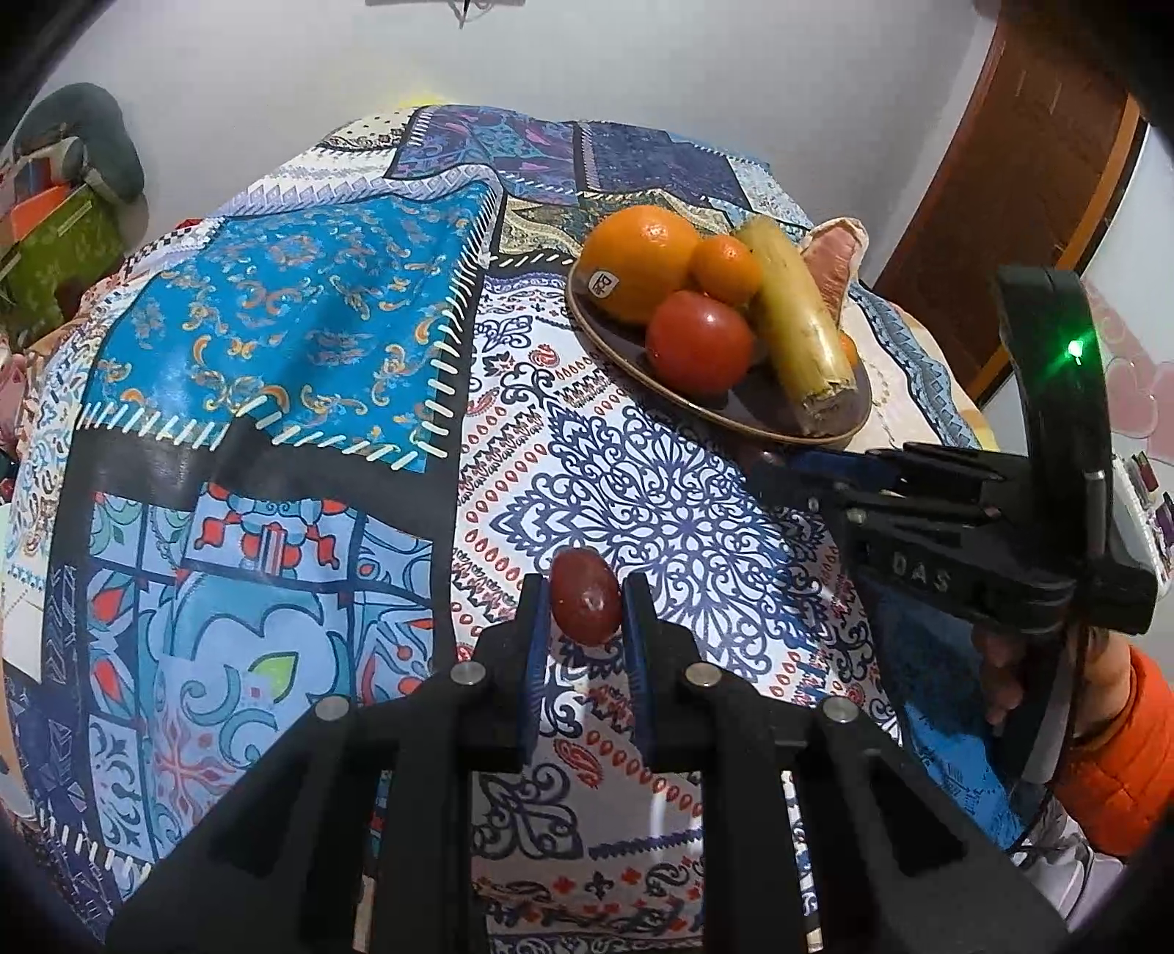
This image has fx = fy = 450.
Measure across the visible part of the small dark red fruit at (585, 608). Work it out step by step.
Actual size ~ 2.8 cm
Opposite edges: (581, 547), (589, 646)
Apparent size = sqrt((589 - 581)**2 + (646 - 547)**2) = 99 px
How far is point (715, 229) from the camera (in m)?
0.383
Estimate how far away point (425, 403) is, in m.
0.182
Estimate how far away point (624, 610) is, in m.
0.107
